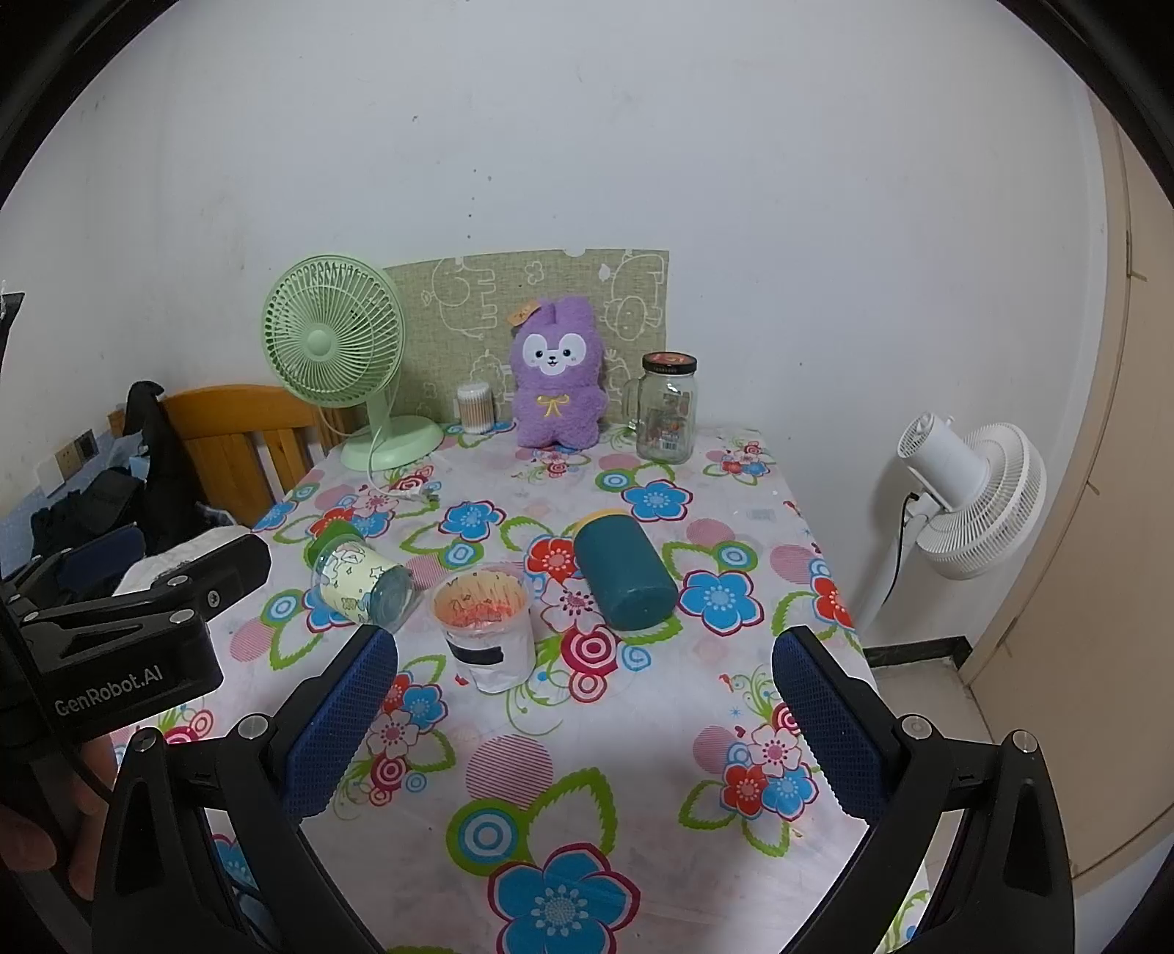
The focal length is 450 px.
Q1. Is the cup seen at 485,632 nearer the camera than the patterned bottle seen at 360,580, or is it the reverse?
A1. The cup.

Q2. Planning a pinch grasp on the teal bottle seen at 621,577: how wide is it (m)?
A2. 0.065 metres.

Q3. Check which of the teal bottle seen at 621,577 and the table seen at 588,808 is farther from the camera.
A3. The teal bottle.

Q4. What's the span of the teal bottle seen at 621,577 along its longest direction (m)?
A4. 0.108 metres.

